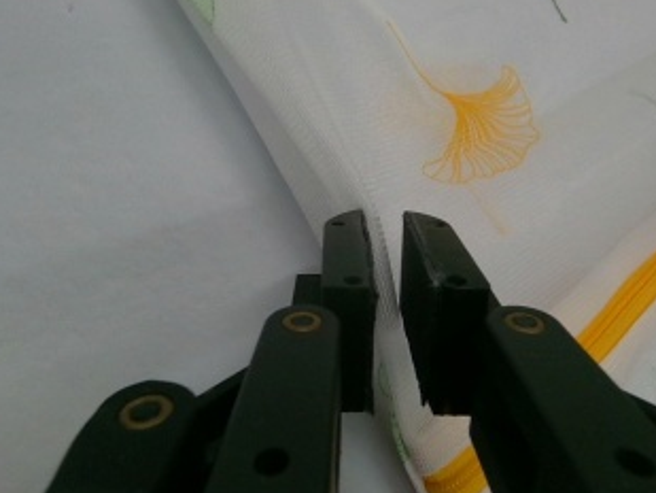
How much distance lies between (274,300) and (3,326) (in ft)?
0.200

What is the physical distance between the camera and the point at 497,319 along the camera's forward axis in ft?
0.233

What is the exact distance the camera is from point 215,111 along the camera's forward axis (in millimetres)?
123

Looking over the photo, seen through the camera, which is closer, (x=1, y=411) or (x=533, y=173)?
(x=1, y=411)

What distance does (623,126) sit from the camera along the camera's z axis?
0.557 ft

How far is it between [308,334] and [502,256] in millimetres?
86

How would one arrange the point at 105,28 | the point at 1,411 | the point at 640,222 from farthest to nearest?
the point at 640,222, the point at 105,28, the point at 1,411

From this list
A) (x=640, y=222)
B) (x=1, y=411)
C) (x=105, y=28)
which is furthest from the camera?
(x=640, y=222)

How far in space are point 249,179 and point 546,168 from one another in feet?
0.332

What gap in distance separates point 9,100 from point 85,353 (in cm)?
6.5

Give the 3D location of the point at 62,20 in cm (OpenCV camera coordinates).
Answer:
(-7.0, -6.0, 12.2)

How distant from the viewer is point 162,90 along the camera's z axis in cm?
12.5

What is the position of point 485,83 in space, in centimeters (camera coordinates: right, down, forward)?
(5.3, -5.4, 15.2)

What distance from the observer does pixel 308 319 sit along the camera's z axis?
7.5 cm

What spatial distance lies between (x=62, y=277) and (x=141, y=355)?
2.6 centimetres

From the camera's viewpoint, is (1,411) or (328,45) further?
(328,45)

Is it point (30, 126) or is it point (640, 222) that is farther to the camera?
point (640, 222)

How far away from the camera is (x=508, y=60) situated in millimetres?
161

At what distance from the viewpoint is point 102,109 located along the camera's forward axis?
120mm

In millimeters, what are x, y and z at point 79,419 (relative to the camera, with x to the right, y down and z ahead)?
(-56, 39, 105)

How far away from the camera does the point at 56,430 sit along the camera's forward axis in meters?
0.103

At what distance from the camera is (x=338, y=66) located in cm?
12.5

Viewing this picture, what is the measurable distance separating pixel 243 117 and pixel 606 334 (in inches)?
5.01
